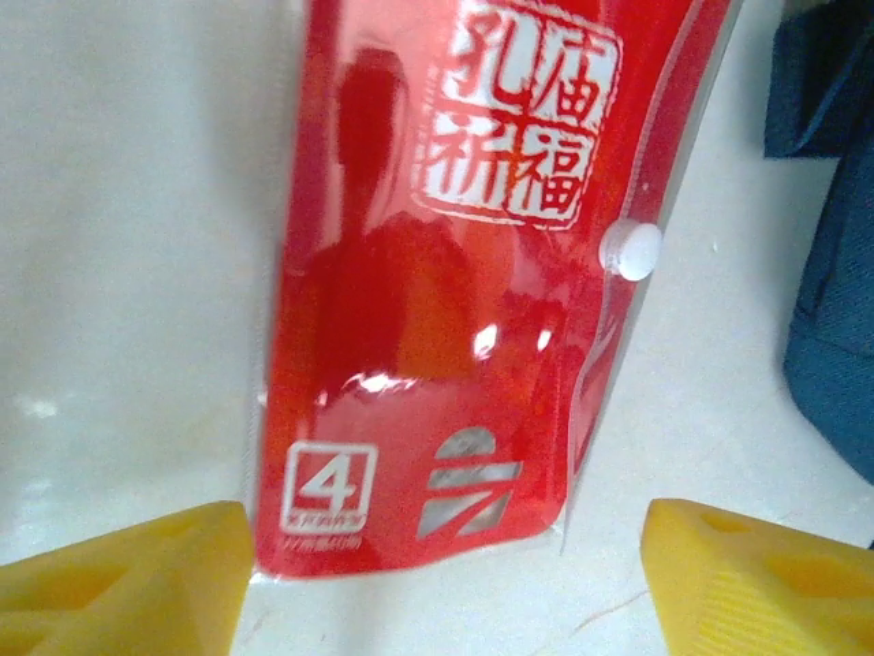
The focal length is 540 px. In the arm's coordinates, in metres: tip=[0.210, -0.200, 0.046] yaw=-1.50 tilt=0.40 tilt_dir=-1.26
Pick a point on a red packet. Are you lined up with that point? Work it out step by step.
Red packet: pixel (489, 142)
Spot straight below the gripper: (406, 453)
Offset right in the image ≈ 0.016 m
Offset up in the image ≈ 0.061 m
Image right, in the arm's axes = (cos(yaw), sin(yaw)) = (cos(-1.50), sin(-1.50)) = (0.071, -0.997)
Image up, in the arm's axes = (-sin(yaw), cos(yaw)) = (0.997, 0.071)
Move = offset right · image right + offset up · image up = 0.016 · (0.071, -0.997) + 0.061 · (0.997, 0.071) = (0.062, -0.012) m
Goal = tip + move = (0.210, -0.200) + (0.062, -0.012) = (0.272, -0.212) m
Distance to move = √(0.062² + (-0.012)²) = 0.063 m
Lined up (within 0.02 m)? 0.063 ≥ 0.02, so no
